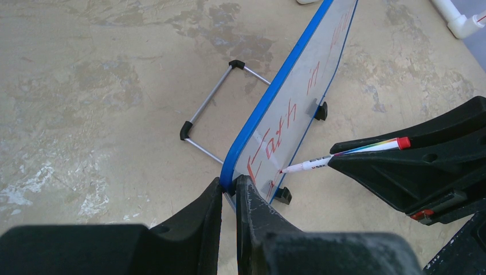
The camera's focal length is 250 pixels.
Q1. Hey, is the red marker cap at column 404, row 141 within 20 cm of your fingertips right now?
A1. yes

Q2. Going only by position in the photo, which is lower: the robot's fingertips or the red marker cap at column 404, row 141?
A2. In the photo, the robot's fingertips appear lower than the red marker cap at column 404, row 141.

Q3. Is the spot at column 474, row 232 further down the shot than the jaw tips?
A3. Yes.

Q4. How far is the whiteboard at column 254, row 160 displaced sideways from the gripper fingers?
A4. Roughly 1.3 cm right.

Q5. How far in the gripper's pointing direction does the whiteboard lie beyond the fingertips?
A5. It's 1.3 cm.

